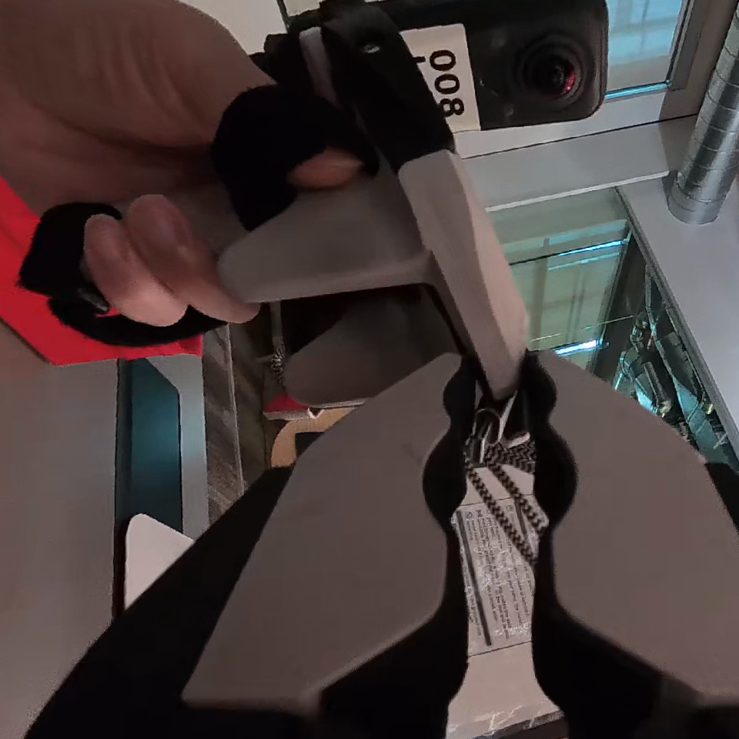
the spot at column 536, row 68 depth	216 mm
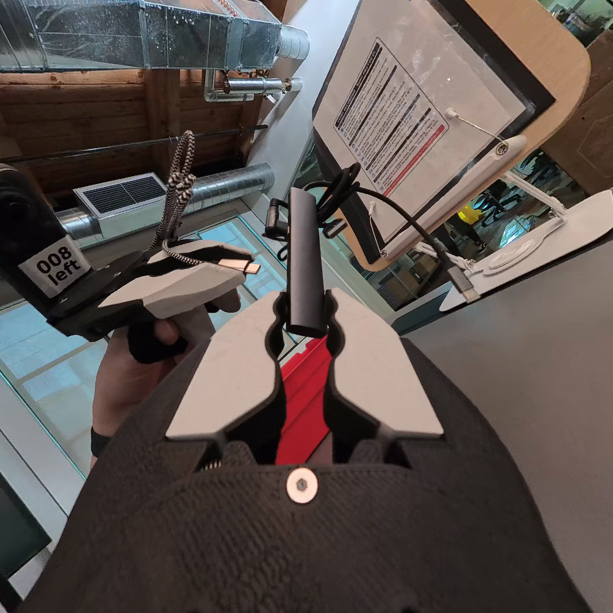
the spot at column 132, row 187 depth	2333 mm
